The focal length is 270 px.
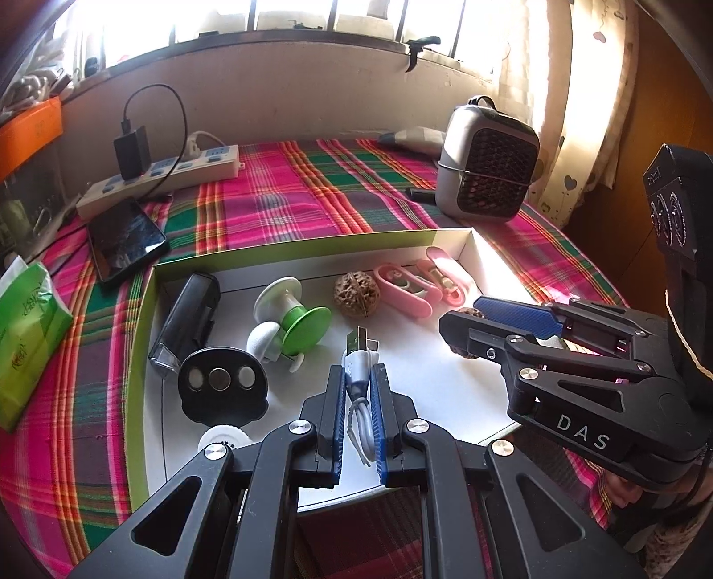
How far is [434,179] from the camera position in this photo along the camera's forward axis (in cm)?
36.7

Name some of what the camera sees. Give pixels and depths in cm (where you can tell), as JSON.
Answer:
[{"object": "white USB cable", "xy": [357, 379]}, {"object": "tray", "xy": [312, 245], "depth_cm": 17.3}, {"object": "green tissue pack", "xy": [27, 334]}, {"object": "phone", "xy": [125, 241], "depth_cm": 18.9}, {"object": "black case", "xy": [190, 316], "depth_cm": 13.0}]

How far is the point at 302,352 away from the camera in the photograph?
0.489 feet

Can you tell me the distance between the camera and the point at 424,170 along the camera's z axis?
39.0cm

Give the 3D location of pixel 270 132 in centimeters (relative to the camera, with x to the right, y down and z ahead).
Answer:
(-15.6, -31.1, 41.3)

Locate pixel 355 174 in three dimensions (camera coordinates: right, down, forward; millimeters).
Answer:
(-1, -172, 338)

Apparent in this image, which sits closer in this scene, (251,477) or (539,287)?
(251,477)

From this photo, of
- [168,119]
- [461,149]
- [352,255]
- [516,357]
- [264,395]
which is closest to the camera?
[516,357]

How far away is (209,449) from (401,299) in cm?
14.3

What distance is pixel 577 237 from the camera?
2.454 feet

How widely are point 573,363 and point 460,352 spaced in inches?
2.78

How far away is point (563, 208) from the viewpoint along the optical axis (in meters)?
0.679

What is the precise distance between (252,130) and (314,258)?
38.6cm

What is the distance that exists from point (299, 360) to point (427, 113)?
58.8cm

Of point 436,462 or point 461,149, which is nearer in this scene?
point 436,462

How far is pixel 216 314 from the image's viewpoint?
6.43 inches

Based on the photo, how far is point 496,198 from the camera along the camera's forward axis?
0.261m

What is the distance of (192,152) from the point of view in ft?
0.917
